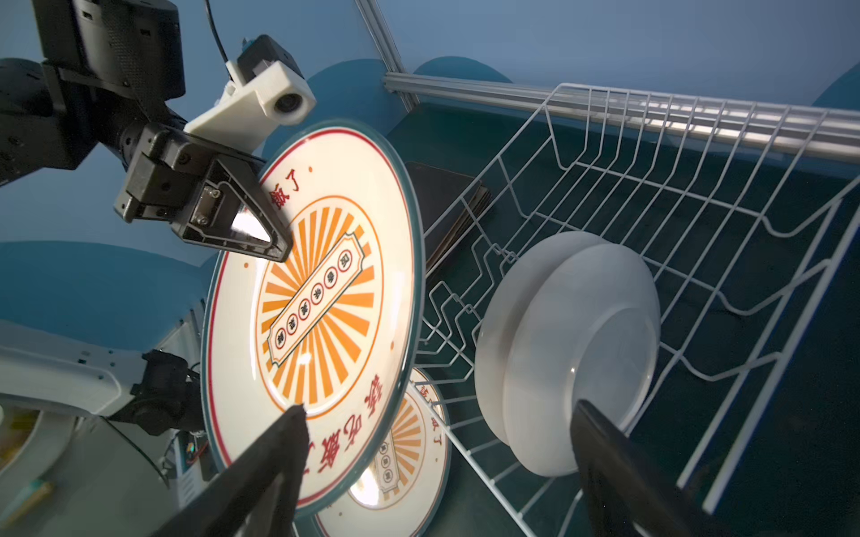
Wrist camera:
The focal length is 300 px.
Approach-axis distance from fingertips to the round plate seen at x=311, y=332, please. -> 7.5 cm
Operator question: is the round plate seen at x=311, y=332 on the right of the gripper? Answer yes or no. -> No
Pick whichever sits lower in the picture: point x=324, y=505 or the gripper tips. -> Point x=324, y=505
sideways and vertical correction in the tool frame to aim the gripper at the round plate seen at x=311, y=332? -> 7.1 cm left, 3.1 cm down
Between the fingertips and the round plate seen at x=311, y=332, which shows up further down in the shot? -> The fingertips
